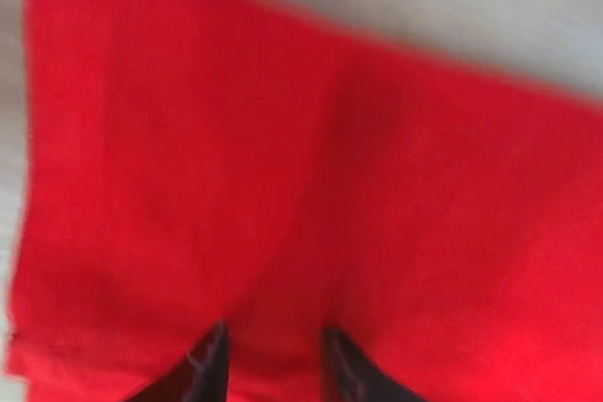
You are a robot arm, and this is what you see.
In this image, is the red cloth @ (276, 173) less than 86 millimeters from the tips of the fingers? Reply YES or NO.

YES

